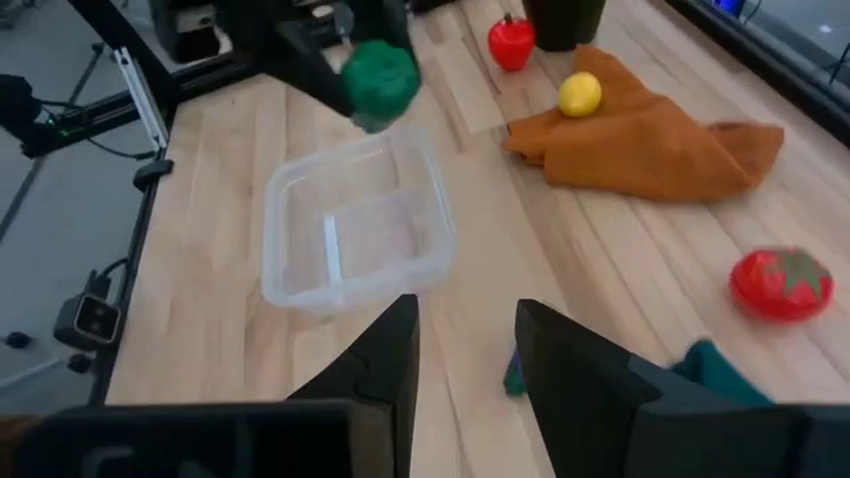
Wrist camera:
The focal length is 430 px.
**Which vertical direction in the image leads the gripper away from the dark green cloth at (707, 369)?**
Up

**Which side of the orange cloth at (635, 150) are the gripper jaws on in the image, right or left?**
Left

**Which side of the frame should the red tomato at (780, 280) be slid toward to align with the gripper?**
Left

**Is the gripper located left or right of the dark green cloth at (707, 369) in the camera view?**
Left

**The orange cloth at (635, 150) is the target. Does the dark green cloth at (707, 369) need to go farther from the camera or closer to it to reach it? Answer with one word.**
Farther

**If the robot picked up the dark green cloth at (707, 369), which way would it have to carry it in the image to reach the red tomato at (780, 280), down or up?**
Up

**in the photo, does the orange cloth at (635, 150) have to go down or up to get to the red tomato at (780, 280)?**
Down

